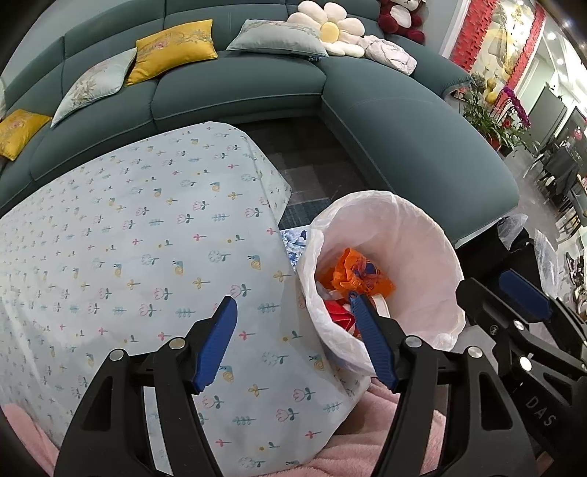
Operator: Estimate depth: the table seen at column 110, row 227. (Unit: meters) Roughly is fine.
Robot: 0.26 m
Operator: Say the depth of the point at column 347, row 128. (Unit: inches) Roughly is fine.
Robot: 27 in
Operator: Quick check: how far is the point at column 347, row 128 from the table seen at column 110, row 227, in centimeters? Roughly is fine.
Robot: 72 cm
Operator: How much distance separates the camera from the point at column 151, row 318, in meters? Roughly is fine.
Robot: 0.22 m
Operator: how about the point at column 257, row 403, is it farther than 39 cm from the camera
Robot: no
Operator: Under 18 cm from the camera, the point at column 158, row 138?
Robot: no
